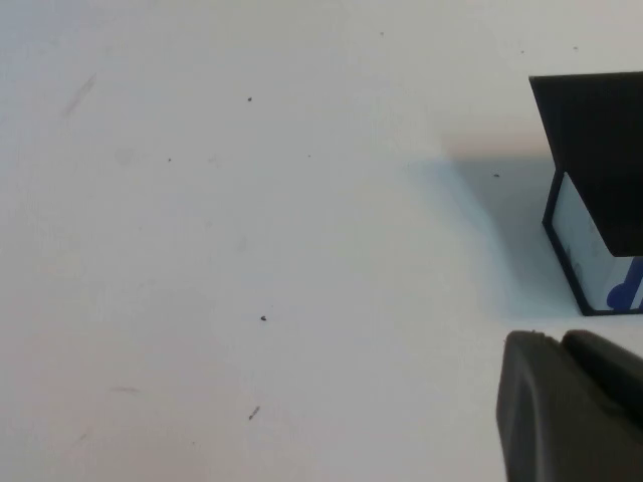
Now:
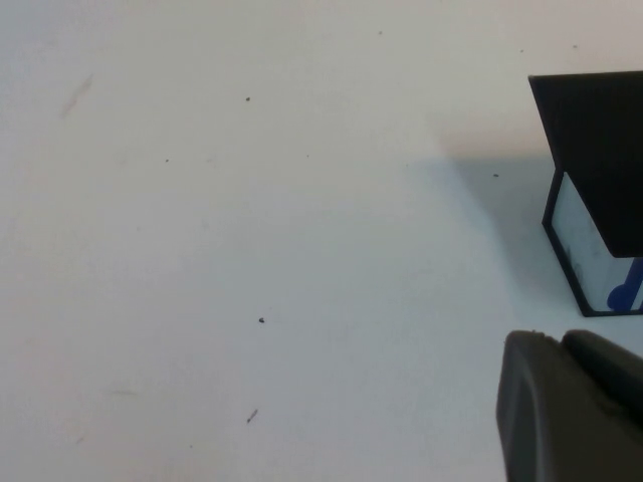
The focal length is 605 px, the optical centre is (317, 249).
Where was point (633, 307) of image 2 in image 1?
[632, 306]
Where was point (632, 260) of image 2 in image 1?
[631, 259]
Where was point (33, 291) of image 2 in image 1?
[35, 290]
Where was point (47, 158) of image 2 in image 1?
[49, 157]
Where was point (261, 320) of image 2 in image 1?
[263, 319]
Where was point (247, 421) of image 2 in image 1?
[249, 418]
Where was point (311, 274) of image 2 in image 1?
[312, 273]
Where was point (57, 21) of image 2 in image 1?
[59, 21]
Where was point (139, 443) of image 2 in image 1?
[140, 440]
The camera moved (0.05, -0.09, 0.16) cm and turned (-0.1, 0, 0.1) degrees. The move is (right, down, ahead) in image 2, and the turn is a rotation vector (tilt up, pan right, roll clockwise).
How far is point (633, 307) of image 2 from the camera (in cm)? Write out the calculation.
Same point in image 1: (632, 306)
Lens distortion: small
With the camera's turn undone = (632, 306) rotated by (0.1, 0, -0.1) degrees = (632, 304)
Disparity in y = 304 − 307 = -3 px, too small to triangulate
Estimated depth ≈ 29.7 cm
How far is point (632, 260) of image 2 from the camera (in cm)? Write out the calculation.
Same point in image 1: (631, 259)
Lens distortion: small
With the camera's turn undone = (631, 259) rotated by (0.1, 0, -0.1) degrees = (631, 257)
Disparity in y = 257 − 260 = -3 px, too small to triangulate
Estimated depth ≈ 27.0 cm
